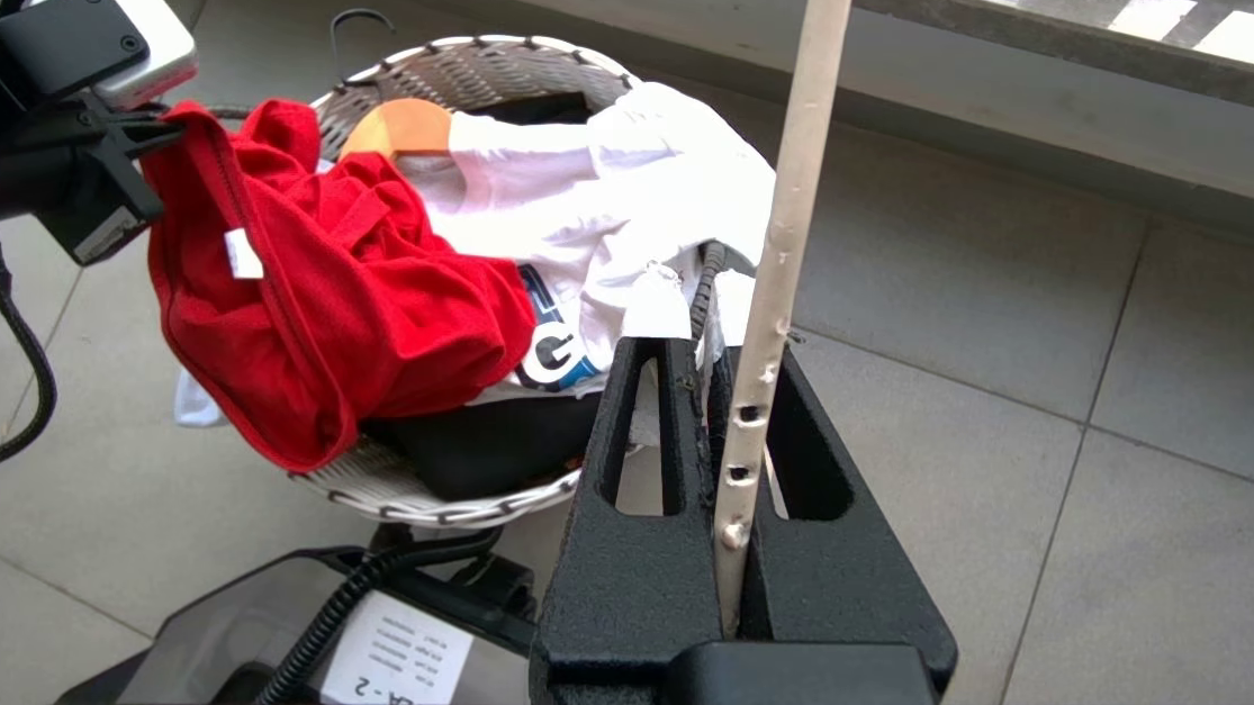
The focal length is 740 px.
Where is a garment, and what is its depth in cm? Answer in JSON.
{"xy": [384, 325], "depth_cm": 41.9}
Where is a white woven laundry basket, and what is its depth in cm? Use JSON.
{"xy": [463, 72], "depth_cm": 56.2}
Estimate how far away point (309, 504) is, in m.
0.854
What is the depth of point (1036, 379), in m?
0.743
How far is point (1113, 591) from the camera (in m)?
0.701
